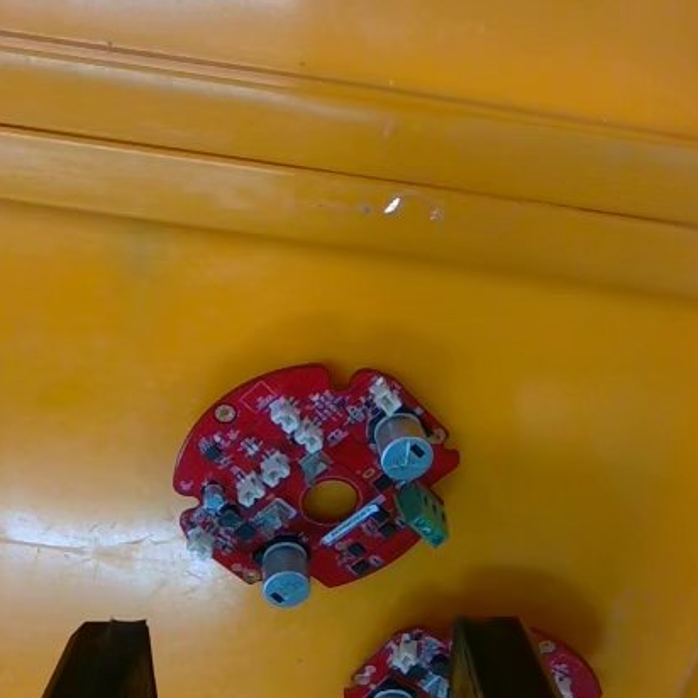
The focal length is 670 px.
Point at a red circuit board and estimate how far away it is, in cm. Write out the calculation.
Pixel: (241, 434)
Edge pixels: (177, 468), (437, 480)
Apparent span = √((437 - 177)² + (480 - 468)²) = 260 px
True span ≈ 8.7 cm
Distance = focal length · true span / apparent span = 670 · 8.7 / 260 = 22.4 cm
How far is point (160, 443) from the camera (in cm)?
22.8
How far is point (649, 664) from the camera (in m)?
0.255
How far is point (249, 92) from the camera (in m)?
0.134
